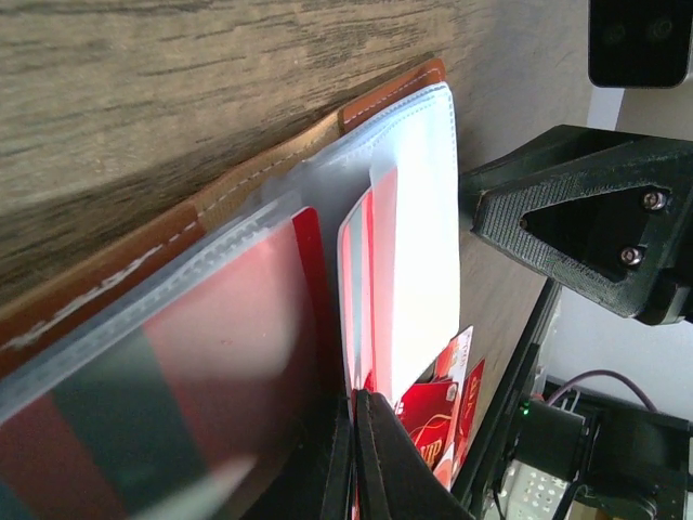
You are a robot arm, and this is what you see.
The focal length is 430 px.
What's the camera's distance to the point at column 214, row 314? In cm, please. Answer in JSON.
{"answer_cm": 7.3}
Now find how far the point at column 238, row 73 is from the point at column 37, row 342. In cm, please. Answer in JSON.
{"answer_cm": 5.0}
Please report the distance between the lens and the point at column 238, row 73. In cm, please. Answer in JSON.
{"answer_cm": 7.1}
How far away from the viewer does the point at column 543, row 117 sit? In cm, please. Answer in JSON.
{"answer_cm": 28.1}
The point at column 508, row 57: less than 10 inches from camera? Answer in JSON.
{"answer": true}
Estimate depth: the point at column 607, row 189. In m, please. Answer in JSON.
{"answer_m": 0.144}
